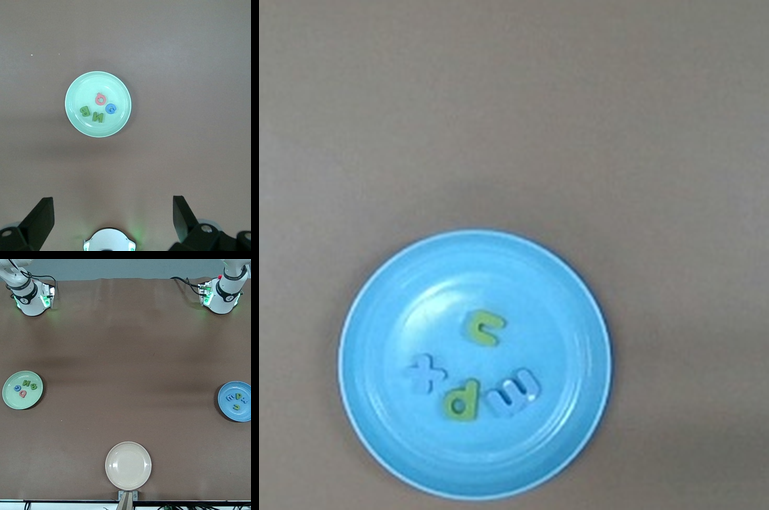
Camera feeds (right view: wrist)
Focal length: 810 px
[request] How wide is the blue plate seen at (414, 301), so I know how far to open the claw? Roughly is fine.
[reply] Best guess: 8 inches.
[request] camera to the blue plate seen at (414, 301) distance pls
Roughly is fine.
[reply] Estimated at 24 inches.
